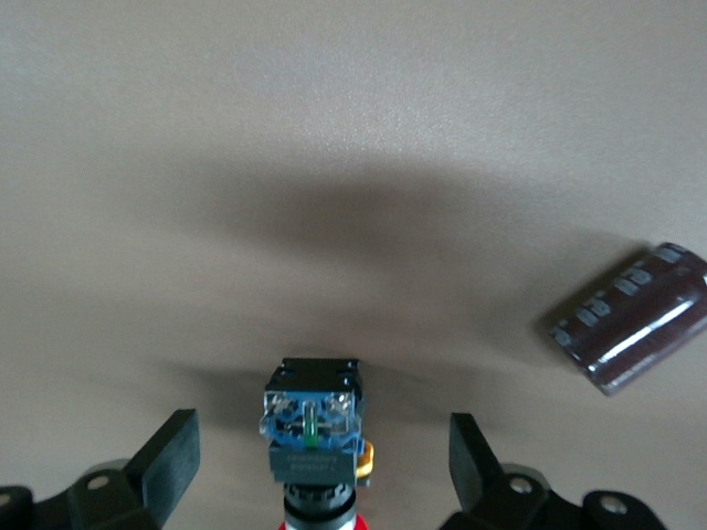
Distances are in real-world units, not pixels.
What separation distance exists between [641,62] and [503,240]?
75mm

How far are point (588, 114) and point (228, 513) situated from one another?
0.23 metres

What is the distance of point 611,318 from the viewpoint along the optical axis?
14.4 cm

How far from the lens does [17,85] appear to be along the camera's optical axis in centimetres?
16.3

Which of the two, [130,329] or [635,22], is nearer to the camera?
[635,22]

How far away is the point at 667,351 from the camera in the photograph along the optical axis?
0.464ft

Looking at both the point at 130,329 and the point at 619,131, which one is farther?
the point at 130,329

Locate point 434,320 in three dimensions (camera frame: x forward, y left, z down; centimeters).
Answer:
(17.0, -3.1, 2.1)

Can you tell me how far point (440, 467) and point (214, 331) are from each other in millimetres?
113

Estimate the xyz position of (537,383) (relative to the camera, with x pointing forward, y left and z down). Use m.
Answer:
(0.172, -0.073, 0.047)

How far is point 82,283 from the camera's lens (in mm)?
178

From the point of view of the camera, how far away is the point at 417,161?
158 millimetres

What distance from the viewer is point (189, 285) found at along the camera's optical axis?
17.5 cm

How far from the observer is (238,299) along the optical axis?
0.17 m

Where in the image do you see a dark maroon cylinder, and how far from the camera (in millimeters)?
(632, 320), 141 millimeters

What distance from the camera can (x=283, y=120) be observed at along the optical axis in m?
0.16
